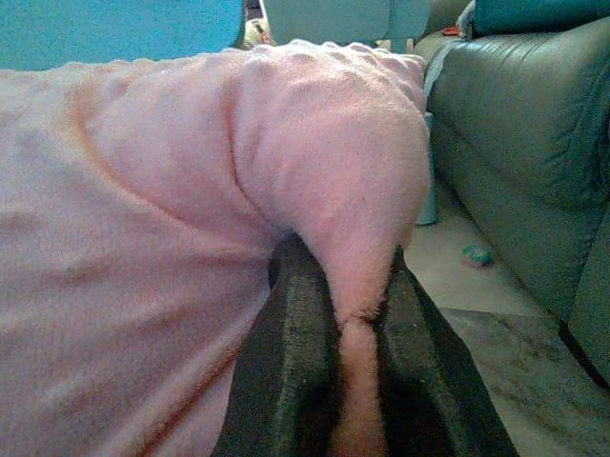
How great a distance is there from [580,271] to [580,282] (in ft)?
0.05

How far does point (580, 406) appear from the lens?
0.53 meters

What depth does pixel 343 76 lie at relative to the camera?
0.316 feet

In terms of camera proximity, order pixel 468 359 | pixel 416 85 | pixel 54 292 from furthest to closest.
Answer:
pixel 416 85 → pixel 54 292 → pixel 468 359

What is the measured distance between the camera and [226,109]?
0.10 metres

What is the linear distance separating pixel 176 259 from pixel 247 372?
4.6cm

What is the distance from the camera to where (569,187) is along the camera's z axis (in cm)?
49.1

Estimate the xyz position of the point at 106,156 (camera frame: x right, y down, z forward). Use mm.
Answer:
(-58, -20, 112)

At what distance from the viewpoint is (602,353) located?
50.1cm

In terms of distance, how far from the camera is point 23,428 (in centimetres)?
7.7

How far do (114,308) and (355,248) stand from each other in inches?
2.28

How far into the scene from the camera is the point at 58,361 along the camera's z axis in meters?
0.08

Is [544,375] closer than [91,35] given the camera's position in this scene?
No

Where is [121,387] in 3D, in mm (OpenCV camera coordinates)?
(-39, 35, 83)

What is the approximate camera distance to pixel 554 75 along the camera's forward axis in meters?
0.50

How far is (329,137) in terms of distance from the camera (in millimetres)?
83

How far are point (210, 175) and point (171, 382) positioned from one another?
0.169 feet

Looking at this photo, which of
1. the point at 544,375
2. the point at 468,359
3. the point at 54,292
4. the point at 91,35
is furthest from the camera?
the point at 544,375

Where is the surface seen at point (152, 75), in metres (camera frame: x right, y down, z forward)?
(-0.051, -0.051, 0.130)

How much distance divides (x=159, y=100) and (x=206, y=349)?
0.246ft

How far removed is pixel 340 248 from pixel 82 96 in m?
0.11

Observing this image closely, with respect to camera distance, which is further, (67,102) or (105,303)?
(67,102)
